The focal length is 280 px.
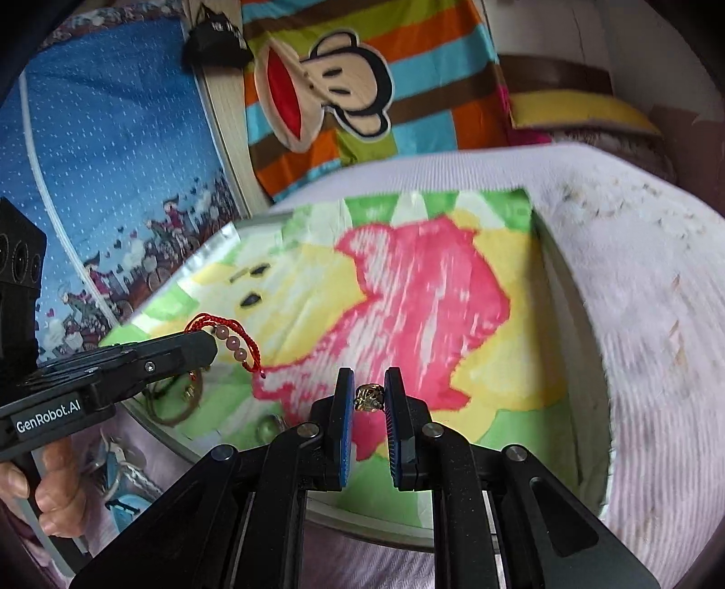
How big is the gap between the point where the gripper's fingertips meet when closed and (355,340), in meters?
0.053

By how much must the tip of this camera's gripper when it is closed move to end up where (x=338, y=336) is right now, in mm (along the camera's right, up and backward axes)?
(-18, 16, -56)

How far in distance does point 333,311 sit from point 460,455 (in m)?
0.153

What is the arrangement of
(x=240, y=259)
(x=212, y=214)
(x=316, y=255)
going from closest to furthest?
(x=316, y=255), (x=240, y=259), (x=212, y=214)

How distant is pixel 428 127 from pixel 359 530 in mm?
1359

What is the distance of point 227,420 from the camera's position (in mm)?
151

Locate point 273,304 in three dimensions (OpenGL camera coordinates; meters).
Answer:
(-0.076, 0.001, -0.227)

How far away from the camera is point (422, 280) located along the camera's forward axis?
0.679 feet

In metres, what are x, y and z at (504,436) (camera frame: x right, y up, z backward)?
(0.068, -0.064, -0.113)

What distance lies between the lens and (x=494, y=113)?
0.851 metres

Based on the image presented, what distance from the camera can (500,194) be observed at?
214 mm

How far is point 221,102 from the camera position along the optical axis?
0.917 meters

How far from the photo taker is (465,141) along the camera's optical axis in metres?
1.000

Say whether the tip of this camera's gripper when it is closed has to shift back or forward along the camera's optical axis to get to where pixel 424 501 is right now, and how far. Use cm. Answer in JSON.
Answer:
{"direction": "back", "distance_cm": 3.0}

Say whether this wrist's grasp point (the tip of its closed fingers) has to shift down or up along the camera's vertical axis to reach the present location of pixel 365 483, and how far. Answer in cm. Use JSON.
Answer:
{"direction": "down", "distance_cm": 4.7}

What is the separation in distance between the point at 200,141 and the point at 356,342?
1.159 metres

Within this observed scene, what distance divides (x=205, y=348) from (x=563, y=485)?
0.158m

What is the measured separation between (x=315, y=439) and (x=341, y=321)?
12.5cm

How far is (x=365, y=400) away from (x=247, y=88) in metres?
1.559

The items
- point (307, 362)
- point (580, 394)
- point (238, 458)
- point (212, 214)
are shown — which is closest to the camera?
point (238, 458)

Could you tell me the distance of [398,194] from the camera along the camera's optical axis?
249mm

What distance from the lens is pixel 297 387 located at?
161 mm

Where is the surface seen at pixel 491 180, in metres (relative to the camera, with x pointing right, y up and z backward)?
(0.148, 0.146, -0.276)

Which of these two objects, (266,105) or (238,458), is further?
(266,105)

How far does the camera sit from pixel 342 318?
0.650 feet

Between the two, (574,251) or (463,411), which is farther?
(574,251)

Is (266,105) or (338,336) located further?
(266,105)
